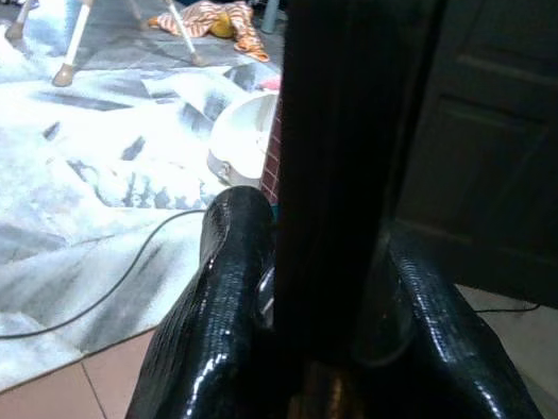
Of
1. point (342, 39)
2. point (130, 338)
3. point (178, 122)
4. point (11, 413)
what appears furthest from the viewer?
point (178, 122)

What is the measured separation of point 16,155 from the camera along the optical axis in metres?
1.314

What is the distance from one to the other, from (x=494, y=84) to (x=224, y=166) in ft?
2.618

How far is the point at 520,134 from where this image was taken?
958 mm

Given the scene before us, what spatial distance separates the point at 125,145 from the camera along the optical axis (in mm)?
1463

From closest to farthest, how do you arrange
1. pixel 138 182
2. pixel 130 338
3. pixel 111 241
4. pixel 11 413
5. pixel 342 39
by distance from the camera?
pixel 342 39 < pixel 11 413 < pixel 130 338 < pixel 111 241 < pixel 138 182

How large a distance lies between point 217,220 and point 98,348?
935mm

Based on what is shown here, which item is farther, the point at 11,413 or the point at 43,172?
the point at 43,172

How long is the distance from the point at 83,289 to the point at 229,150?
637mm

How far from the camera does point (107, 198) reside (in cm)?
124.7

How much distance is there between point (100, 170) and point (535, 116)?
1178 millimetres

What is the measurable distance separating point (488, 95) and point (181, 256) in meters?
0.818

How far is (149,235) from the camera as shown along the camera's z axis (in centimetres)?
116.8

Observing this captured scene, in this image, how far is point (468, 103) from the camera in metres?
0.937

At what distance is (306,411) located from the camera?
67 mm

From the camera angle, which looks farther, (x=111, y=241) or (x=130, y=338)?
(x=111, y=241)

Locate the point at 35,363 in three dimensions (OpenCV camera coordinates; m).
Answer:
(-0.482, 0.304, 0.850)

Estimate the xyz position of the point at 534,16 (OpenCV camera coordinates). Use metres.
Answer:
(0.489, -0.370, 0.834)

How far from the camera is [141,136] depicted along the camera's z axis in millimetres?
1520

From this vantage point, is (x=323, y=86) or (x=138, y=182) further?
(x=138, y=182)

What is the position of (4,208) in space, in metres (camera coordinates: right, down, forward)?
(-0.726, -0.001, 1.140)

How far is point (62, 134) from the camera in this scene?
4.726ft

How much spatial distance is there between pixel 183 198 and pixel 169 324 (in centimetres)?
127.8
